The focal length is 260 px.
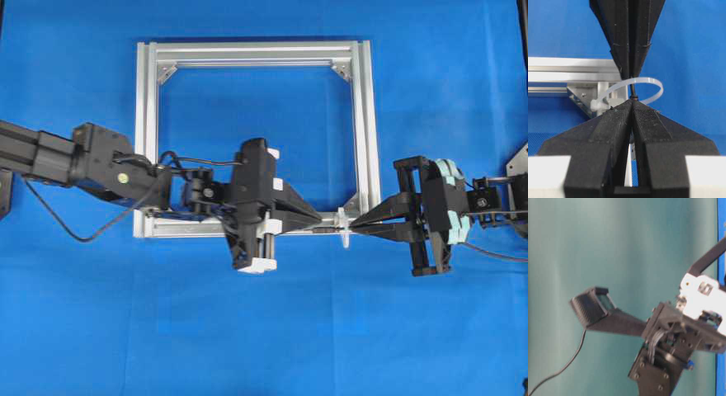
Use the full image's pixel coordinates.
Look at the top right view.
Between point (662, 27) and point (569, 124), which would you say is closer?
point (569, 124)

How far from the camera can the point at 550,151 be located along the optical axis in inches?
2.84

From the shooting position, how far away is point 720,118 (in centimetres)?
28.7

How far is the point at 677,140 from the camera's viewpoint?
0.251 feet

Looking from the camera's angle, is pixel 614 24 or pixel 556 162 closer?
pixel 556 162

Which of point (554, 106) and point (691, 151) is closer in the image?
point (691, 151)

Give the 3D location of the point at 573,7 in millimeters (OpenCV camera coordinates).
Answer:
(-74, -126, 359)

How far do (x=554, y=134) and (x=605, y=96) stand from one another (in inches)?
2.82

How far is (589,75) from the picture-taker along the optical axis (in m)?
0.27

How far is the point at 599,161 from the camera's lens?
0.07 m

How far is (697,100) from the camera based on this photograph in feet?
0.98

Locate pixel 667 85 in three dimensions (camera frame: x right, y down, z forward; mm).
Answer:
(47, -16, 304)

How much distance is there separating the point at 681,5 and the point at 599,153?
1.177 ft

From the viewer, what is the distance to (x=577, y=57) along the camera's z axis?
1.026 feet

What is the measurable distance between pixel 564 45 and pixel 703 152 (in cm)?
28.1

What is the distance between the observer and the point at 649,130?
0.295ft

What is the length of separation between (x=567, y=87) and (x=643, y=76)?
0.307 ft
